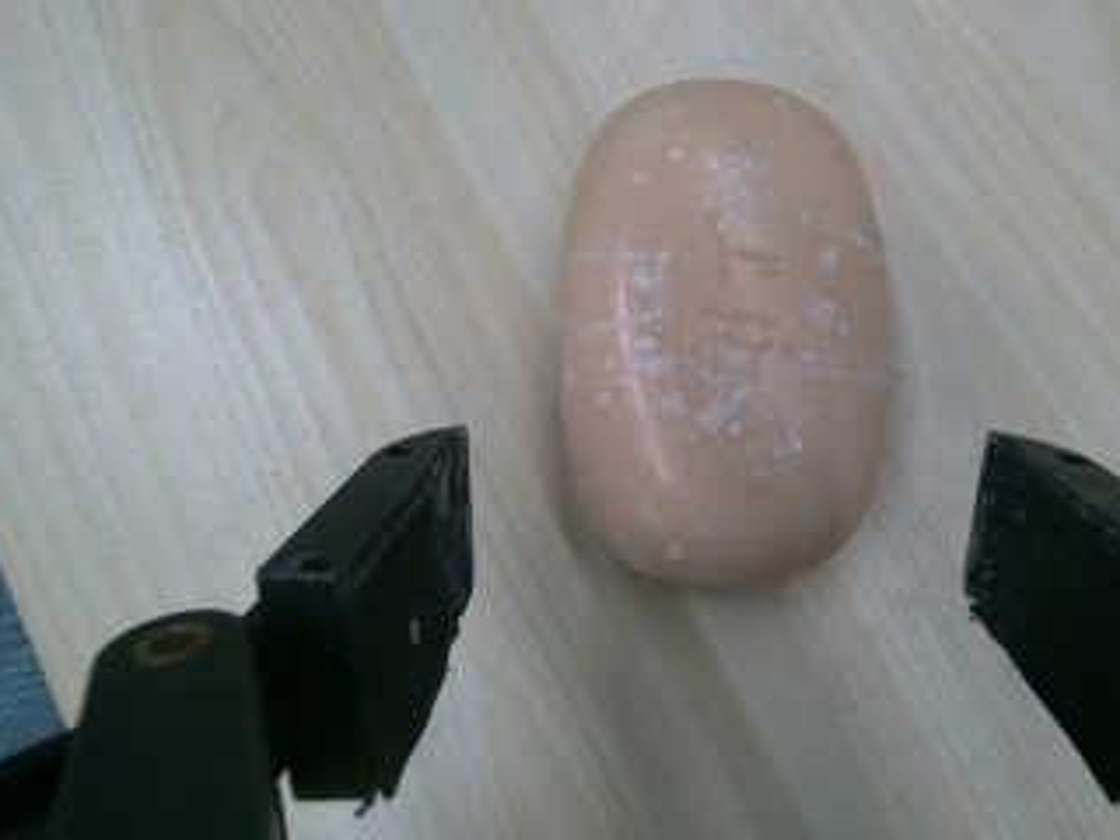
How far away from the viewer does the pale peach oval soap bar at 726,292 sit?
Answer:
128 millimeters.
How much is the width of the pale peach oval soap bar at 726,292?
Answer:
56 millimeters.
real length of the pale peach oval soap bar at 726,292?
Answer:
90 millimeters.
